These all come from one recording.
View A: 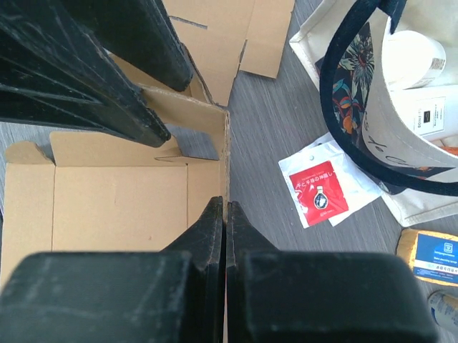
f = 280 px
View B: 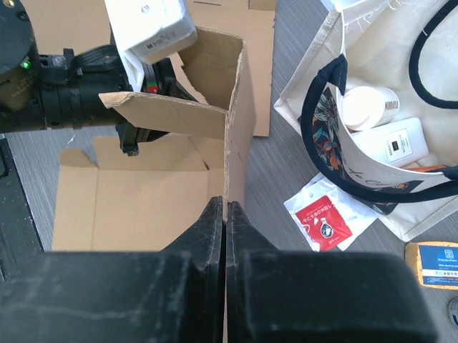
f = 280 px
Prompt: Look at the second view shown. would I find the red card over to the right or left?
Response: Right.

